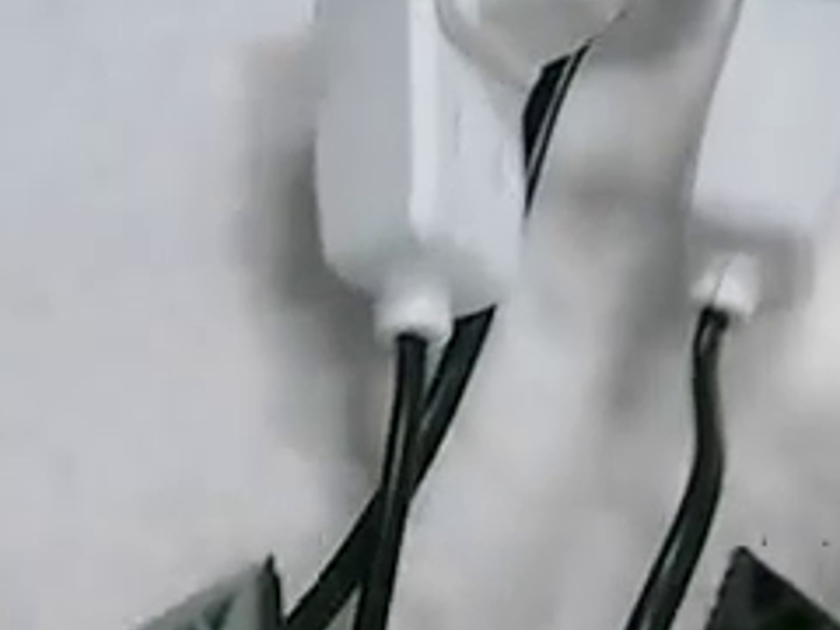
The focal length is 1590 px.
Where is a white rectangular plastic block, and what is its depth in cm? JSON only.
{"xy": [418, 162], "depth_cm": 20.1}
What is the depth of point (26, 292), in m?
0.236
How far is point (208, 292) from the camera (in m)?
0.229
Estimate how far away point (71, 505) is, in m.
0.223
